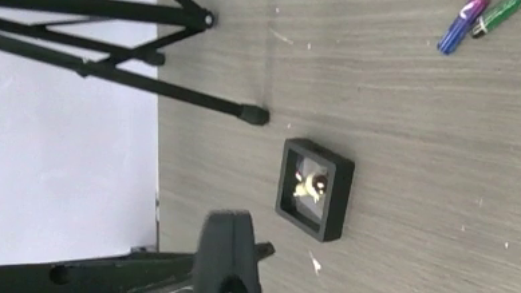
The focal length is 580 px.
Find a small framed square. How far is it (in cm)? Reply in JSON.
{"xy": [315, 181], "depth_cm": 47.8}
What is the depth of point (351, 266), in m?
0.484
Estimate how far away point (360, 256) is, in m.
0.475
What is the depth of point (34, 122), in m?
0.698
